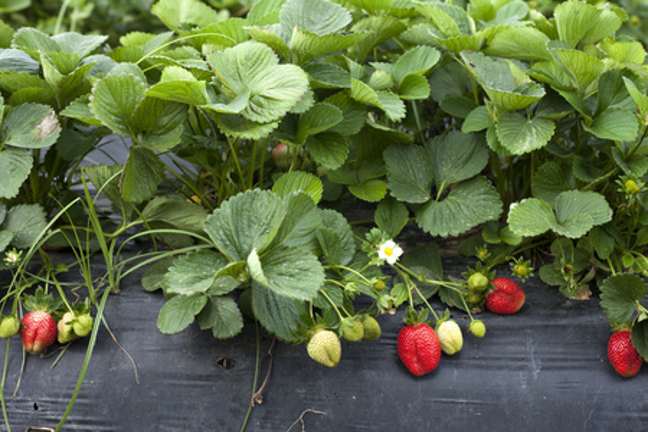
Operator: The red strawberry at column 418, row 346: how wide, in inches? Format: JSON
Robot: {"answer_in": 1.2}
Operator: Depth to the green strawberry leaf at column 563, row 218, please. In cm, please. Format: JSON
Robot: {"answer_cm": 72.1}
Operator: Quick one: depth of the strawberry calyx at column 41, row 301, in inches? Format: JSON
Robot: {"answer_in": 28.1}
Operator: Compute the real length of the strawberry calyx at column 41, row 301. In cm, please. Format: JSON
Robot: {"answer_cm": 3.2}
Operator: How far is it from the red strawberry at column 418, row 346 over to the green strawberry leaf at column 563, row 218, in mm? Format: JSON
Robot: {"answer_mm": 158}
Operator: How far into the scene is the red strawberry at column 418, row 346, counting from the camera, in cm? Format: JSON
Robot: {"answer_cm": 69.0}
